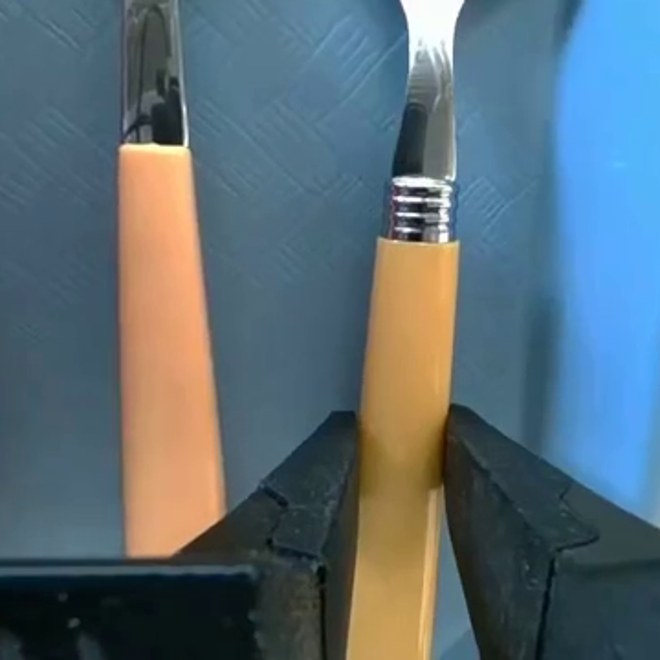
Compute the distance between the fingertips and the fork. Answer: 4.7 cm.
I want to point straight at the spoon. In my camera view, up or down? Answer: Up.
